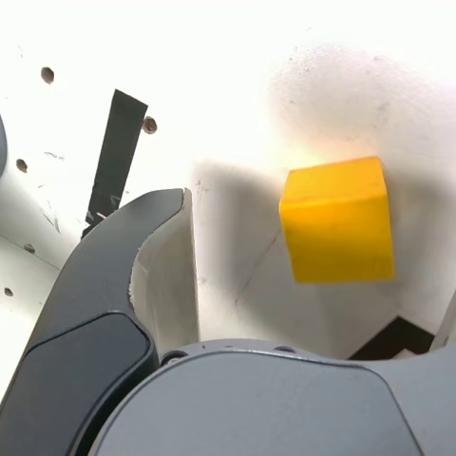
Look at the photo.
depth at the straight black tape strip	0.213 metres
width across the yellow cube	0.040 metres
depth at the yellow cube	0.145 metres
